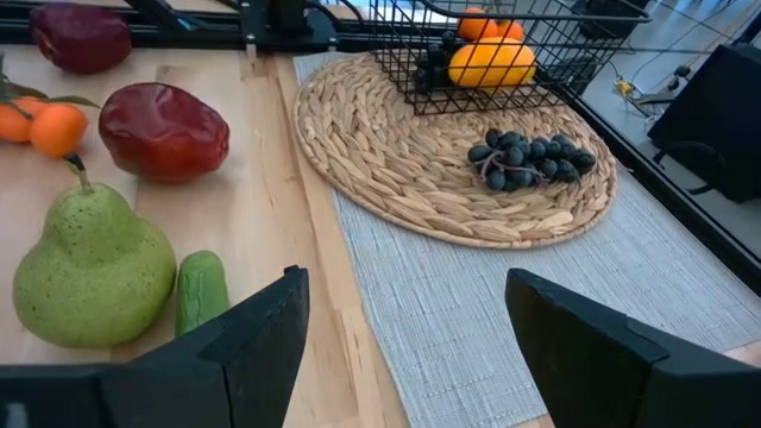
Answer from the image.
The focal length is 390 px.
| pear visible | yes |
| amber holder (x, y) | not found |
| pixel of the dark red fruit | (165, 128) |
